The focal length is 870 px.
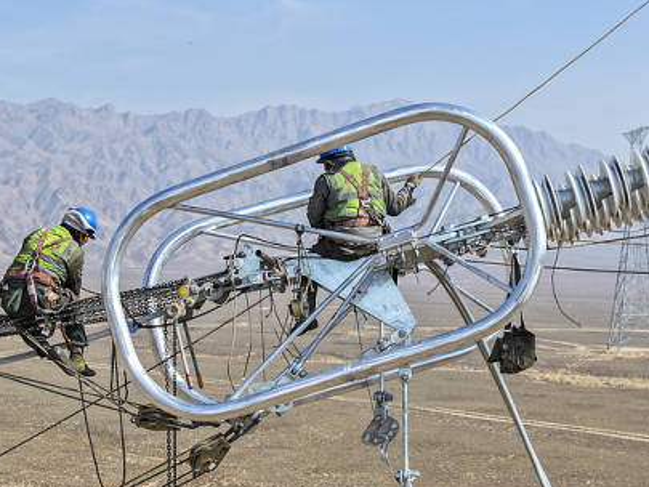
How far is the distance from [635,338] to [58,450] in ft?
138

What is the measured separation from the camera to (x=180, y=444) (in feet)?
87.0

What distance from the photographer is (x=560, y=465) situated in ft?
80.4

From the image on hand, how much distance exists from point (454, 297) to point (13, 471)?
18.4 metres

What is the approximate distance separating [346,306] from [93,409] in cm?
2548

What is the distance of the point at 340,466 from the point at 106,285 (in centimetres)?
1872

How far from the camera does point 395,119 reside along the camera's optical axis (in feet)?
18.2

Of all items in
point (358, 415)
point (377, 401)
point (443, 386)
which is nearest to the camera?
point (377, 401)

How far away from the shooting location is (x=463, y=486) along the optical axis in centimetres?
2237

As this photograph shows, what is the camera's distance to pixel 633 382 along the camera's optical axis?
38756mm

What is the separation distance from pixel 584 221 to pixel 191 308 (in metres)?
3.29

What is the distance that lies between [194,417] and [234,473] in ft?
58.7

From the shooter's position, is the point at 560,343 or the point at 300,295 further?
the point at 560,343

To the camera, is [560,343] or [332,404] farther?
[560,343]

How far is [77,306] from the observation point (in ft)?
25.6

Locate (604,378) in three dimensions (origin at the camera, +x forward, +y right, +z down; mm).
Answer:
(39586, 12777, 6168)

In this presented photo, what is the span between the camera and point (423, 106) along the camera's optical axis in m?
5.65

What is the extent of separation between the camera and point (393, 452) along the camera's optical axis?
83.0 feet

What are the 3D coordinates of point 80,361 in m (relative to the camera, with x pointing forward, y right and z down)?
(8.13, -2.25, 1.09)

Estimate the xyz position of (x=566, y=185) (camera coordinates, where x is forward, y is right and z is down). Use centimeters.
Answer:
(639, 178, -43)

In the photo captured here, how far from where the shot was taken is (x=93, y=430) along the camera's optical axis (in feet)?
90.9

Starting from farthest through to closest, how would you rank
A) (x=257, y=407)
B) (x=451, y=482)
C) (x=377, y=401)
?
(x=451, y=482) > (x=377, y=401) > (x=257, y=407)

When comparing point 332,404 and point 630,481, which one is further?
point 332,404
